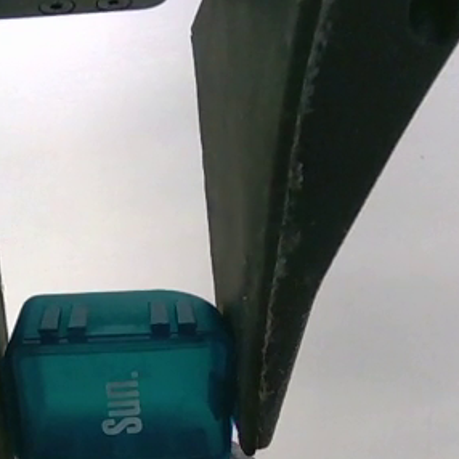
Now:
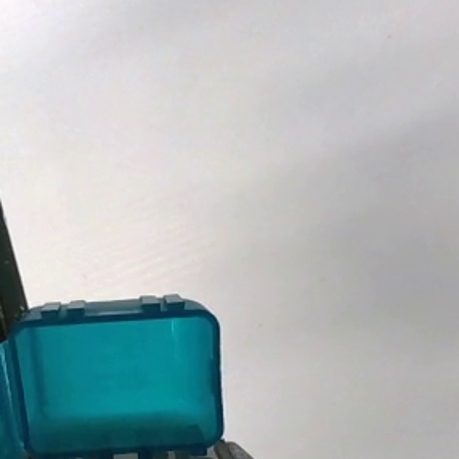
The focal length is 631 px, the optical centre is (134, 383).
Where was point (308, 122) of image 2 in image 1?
hidden
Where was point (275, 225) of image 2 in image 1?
hidden
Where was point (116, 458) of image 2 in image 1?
moved
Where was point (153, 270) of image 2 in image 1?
hidden
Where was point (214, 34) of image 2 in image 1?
hidden
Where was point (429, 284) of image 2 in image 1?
[377, 407]
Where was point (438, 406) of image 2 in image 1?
out of view
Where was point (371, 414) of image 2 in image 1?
out of view
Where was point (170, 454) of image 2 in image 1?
moved
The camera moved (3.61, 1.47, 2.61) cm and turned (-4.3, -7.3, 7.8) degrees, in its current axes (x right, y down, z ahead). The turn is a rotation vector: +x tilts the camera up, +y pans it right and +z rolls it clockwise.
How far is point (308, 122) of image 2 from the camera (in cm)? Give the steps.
Same point in image 1: hidden, so can't triangulate
Estimated depth ≈ 33.0 cm
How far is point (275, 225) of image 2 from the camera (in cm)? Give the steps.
Same point in image 1: hidden, so can't triangulate
Estimated depth ≈ 33.6 cm
